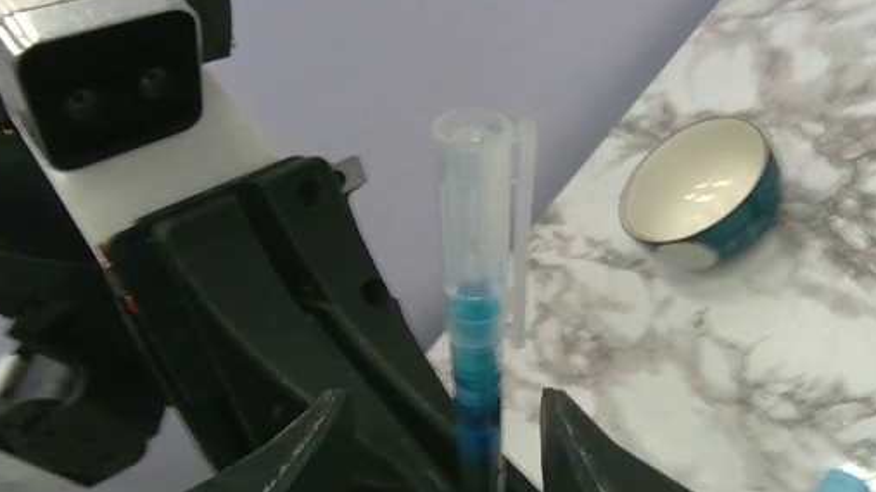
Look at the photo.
- The bowl at [702, 197] would fall on which page of a book spread, right or left, if the image is printed as-is? Format: JSON
- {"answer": "right"}
- Suppose the lens faces north horizontally: is the bowl at [702, 197] more to the east or west of the image centre? Format: JSON
- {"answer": "east"}
